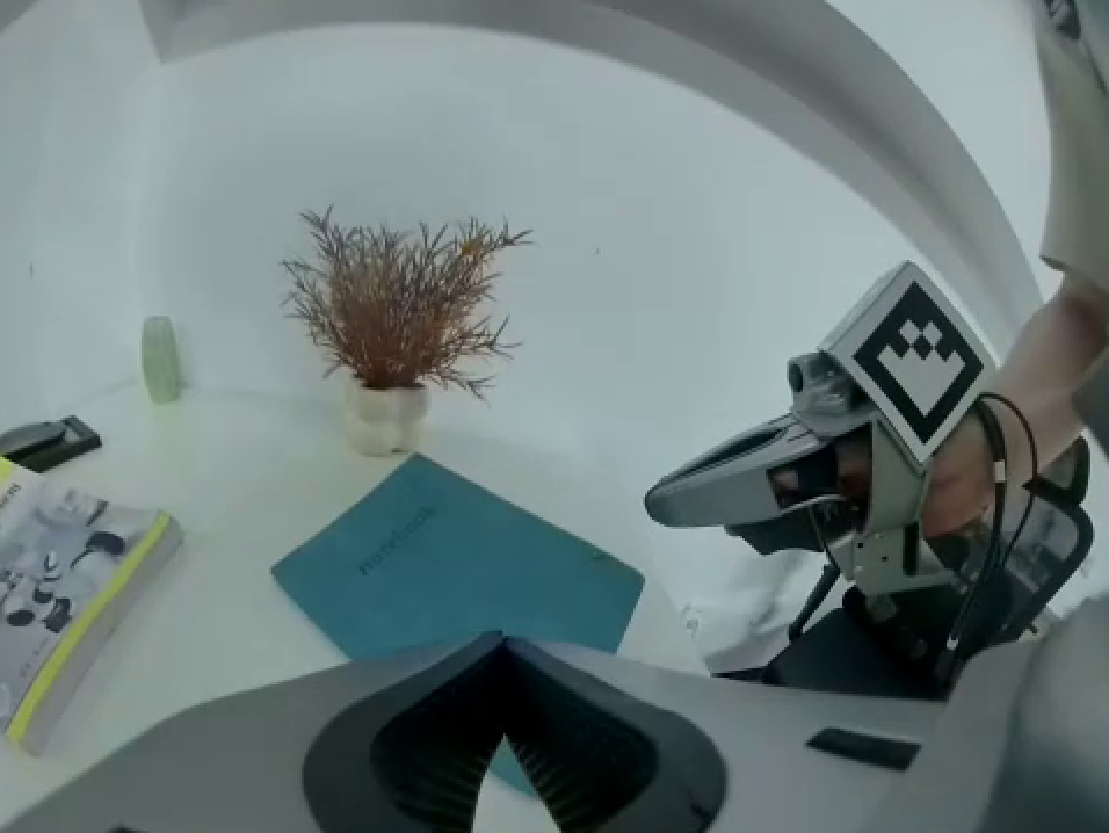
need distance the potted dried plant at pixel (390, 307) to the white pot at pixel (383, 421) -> I get 12.4 centimetres.
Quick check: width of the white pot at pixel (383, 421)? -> 8.9 centimetres, roughly.
